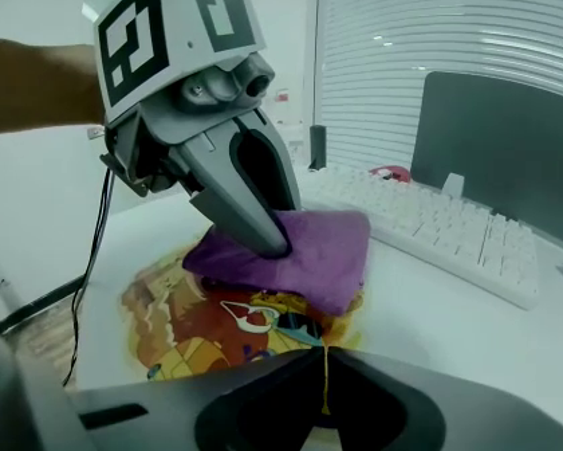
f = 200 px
How far from the camera would you say the cloth at (302, 255) is? Roughly is fine. Roughly 14cm.
I'd like to know which is nearer the camera: pixel (459, 236) or pixel (308, 287). Pixel (308, 287).
nearer the camera? pixel (295, 71) or pixel (229, 110) Pixel (229, 110).
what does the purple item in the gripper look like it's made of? It looks like soft fabric.
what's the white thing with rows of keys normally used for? typing on a computer
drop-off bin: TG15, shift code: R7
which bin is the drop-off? TG15
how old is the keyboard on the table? Can't tell the keyboard's age from a photo.
